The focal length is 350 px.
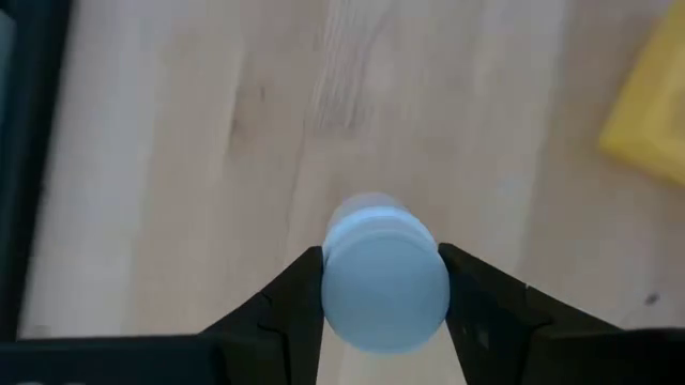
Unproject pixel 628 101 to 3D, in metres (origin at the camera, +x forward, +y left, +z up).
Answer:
(0.196, -0.162, 0.054)

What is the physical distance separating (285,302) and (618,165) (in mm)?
223

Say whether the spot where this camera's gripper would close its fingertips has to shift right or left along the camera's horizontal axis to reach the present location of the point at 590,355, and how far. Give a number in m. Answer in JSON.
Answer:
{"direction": "right", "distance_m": 0.022}

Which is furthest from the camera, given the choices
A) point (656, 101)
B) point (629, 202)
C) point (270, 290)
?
point (629, 202)

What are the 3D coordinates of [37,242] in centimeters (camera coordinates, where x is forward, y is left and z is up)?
(21.9, 19.6, -2.9)

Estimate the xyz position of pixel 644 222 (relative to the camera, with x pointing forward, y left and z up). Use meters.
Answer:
(0.203, -0.177, -0.016)

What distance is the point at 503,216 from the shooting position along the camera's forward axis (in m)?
0.207

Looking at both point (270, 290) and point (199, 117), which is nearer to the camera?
point (270, 290)

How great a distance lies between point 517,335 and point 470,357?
2.3 cm

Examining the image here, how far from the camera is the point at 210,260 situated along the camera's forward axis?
0.215 meters

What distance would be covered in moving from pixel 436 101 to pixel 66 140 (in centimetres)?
23.3

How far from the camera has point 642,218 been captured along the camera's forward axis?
203 millimetres

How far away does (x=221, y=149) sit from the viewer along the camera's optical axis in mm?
214

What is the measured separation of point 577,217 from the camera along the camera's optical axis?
20.5cm

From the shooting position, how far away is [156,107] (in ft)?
0.707

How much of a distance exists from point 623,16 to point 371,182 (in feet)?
0.583

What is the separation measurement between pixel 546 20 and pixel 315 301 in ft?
0.718

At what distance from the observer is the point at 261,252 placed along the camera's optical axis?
21.4 centimetres

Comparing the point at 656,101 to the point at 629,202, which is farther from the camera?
the point at 629,202

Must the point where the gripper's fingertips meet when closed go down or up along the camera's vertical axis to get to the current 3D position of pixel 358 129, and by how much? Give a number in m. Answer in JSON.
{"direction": "up", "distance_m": 0.059}

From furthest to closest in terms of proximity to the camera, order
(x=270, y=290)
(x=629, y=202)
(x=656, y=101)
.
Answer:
(x=629, y=202) → (x=656, y=101) → (x=270, y=290)

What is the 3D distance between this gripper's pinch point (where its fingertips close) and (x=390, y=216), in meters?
0.020

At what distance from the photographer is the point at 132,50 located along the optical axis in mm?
216

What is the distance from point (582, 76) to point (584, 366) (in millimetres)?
213

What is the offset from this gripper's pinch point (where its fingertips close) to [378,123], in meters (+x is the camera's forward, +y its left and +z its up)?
(0.101, -0.010, 0.063)

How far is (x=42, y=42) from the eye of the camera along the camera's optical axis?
0.207 metres

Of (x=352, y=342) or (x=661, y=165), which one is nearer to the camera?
(x=352, y=342)
